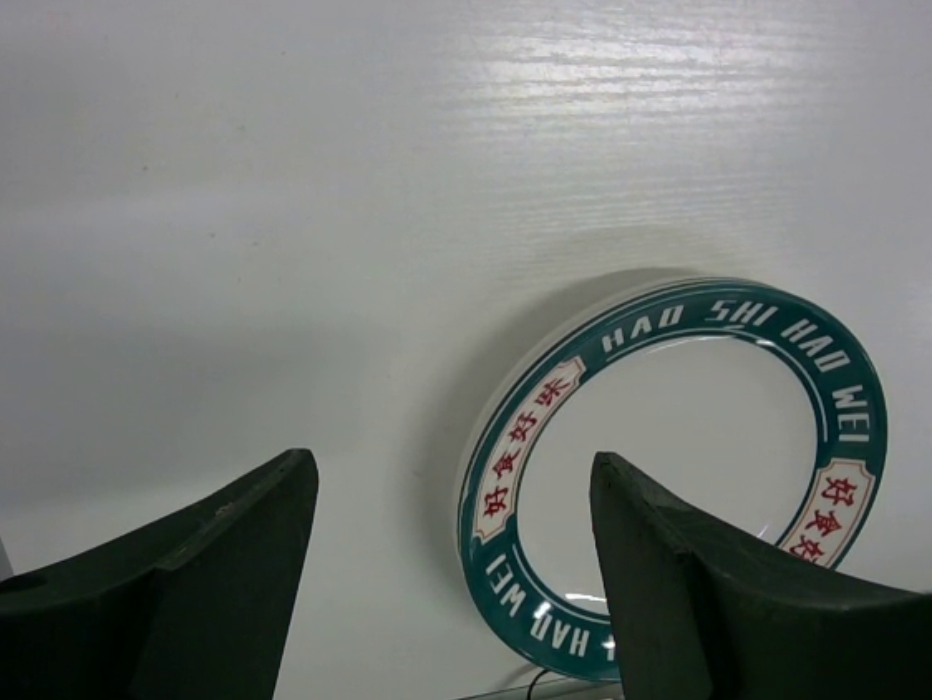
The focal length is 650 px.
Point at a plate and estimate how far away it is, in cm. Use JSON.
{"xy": [727, 384], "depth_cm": 28.0}
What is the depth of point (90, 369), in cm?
22.9
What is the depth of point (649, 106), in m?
0.24
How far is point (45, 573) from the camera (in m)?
0.08
